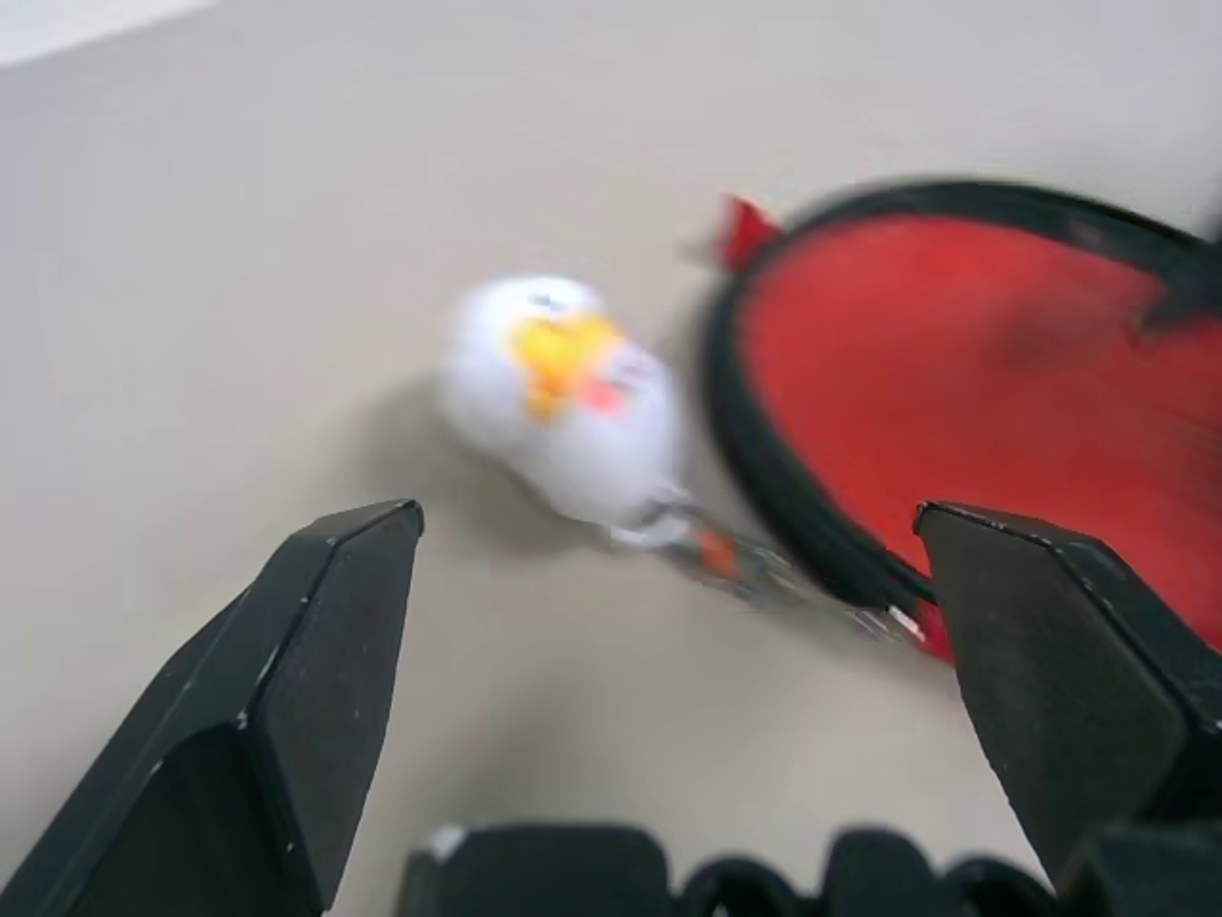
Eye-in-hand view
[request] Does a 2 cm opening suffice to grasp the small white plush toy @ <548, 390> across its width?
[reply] No
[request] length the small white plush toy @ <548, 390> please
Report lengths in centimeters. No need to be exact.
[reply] 7
